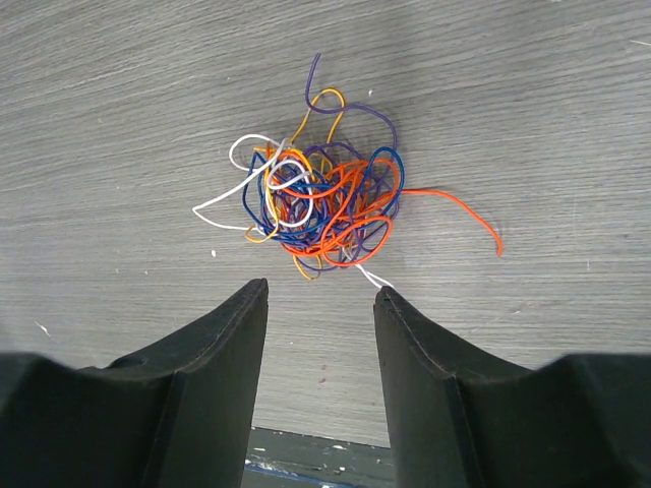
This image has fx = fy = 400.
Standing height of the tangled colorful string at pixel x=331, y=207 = 5.6 cm
